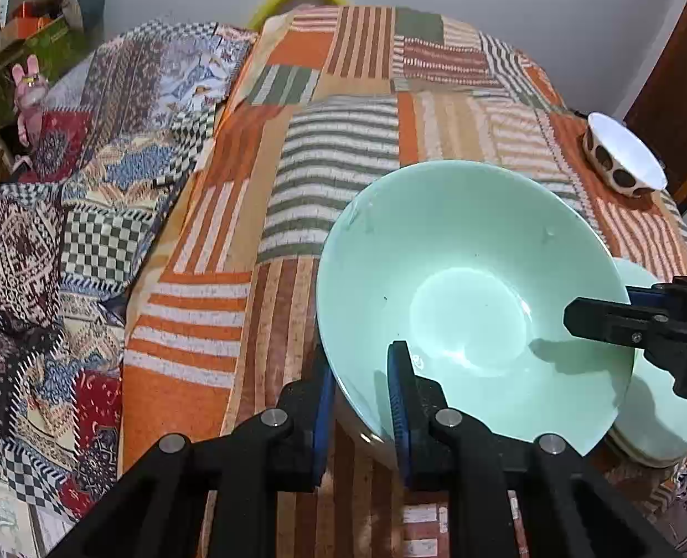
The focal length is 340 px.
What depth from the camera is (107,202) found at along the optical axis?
0.404 metres

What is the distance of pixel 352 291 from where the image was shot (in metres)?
0.137

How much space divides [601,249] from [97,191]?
0.583 metres

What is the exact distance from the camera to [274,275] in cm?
25.0

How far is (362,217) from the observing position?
14.2 cm

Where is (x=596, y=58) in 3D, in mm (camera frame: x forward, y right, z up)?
(1268, 1484, 1305)

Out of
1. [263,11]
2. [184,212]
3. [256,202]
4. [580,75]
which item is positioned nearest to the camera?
[256,202]

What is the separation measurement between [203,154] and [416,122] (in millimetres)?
267

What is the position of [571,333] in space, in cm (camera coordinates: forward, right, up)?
(13.2, 10.5, -2.7)

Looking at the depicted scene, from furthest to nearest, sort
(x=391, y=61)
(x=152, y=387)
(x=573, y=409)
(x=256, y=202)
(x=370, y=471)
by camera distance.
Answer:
1. (x=391, y=61)
2. (x=256, y=202)
3. (x=152, y=387)
4. (x=370, y=471)
5. (x=573, y=409)

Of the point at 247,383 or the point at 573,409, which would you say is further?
the point at 247,383

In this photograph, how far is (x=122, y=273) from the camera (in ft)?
1.328

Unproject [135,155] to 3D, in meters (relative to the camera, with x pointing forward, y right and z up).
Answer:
(0.488, -0.371, 0.211)

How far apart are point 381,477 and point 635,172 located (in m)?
0.510

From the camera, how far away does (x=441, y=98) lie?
1.254ft

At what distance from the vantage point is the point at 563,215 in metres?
0.148

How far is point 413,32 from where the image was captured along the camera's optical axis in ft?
1.877

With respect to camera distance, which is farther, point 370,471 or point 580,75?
point 580,75

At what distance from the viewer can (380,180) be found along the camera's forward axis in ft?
0.473

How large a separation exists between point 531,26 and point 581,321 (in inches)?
72.96

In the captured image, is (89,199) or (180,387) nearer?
(180,387)

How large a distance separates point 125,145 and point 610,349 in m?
0.720

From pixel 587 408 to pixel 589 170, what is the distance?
0.351m
